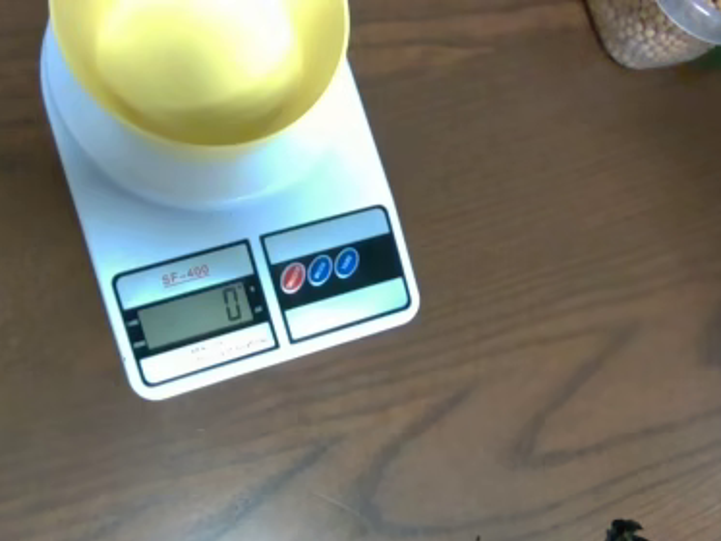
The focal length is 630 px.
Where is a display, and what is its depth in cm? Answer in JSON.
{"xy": [213, 310], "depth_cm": 30.4}
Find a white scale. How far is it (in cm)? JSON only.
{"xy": [248, 244], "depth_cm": 30.7}
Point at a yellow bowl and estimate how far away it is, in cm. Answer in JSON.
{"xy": [209, 70], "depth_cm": 29.0}
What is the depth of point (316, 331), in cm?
31.6
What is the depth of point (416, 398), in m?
0.339
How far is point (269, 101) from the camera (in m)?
0.291
